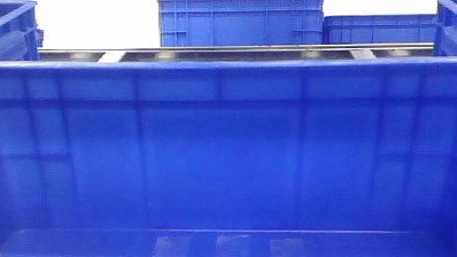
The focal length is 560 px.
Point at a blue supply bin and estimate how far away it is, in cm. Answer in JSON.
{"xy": [285, 21], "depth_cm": 147.1}
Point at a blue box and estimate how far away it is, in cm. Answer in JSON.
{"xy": [371, 29], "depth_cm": 179.4}
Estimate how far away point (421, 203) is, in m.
0.508
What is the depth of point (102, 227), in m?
0.533
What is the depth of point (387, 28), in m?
1.793
